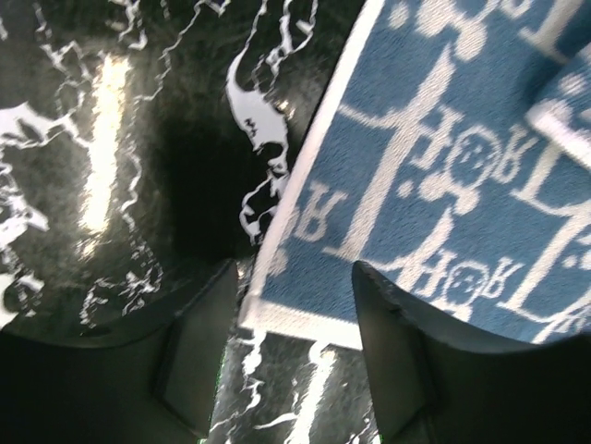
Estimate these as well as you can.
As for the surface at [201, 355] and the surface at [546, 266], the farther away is the surface at [546, 266].
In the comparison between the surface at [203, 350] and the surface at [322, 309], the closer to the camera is the surface at [203, 350].
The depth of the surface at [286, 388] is 187 millimetres.
